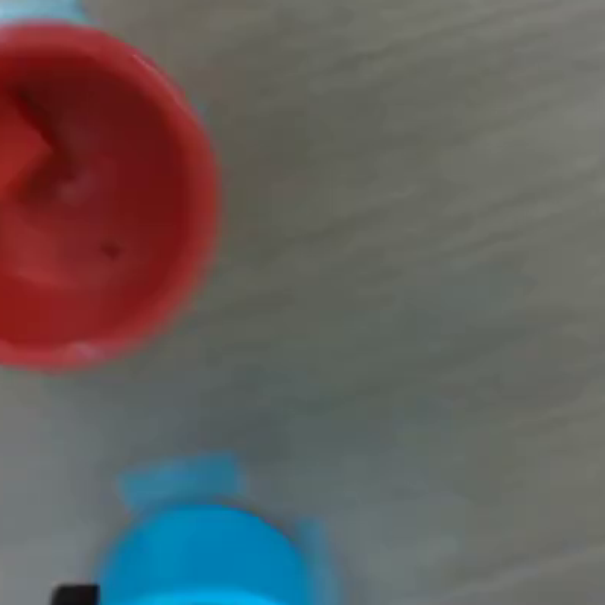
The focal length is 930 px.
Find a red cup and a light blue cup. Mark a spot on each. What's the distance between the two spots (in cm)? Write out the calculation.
Red cup: pixel (40, 172), depth ≈ 31.1 cm
Light blue cup: pixel (201, 575), depth ≈ 29.3 cm
Difference in the image plane ≈ 14.0 cm
Depth difference = 31.1 - 29.3 = 1.8 cm
Total distance = sqrt(difference in the image plane^2 + depth difference^2) = sqrt(14.0^2 + 1.8^2) = 14.1 cm
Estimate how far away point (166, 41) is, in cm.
30.7
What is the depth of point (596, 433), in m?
0.344
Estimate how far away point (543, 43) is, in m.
0.308
